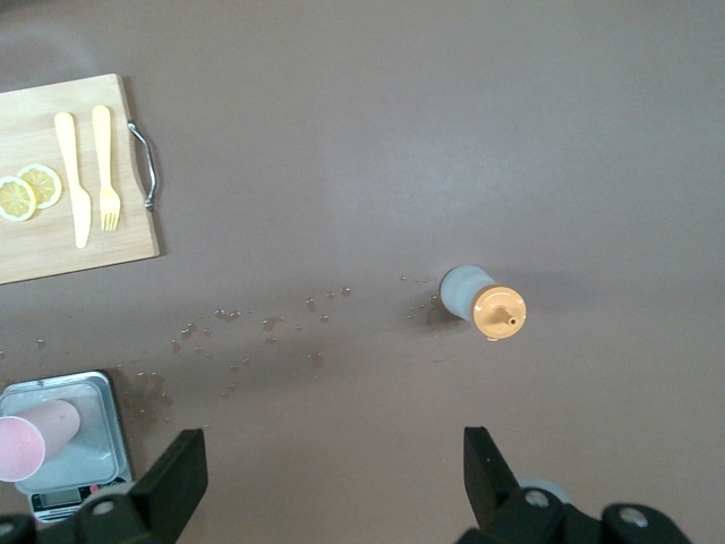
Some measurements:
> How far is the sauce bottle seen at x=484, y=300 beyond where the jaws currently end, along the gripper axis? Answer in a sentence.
In the pointing direction, the distance still to close between the jaws and the sauce bottle seen at x=484, y=300 is 0.271 m.
